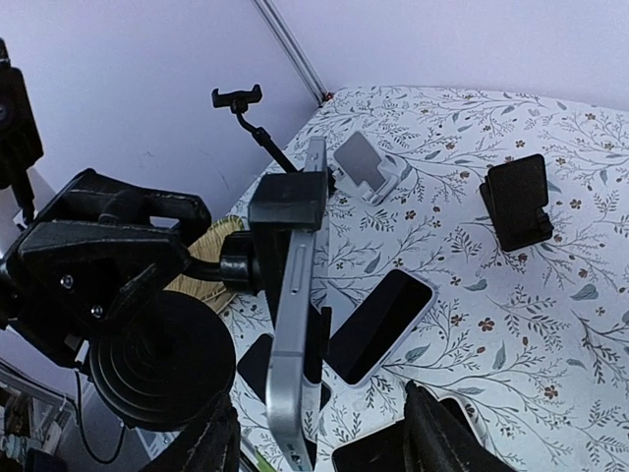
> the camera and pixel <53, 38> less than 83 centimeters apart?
Yes
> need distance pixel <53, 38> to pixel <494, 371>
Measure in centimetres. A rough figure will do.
85 centimeters
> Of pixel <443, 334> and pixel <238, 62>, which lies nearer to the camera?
Pixel <443, 334>
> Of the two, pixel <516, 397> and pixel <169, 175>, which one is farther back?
Pixel <169, 175>
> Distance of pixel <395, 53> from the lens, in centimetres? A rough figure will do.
62 centimeters
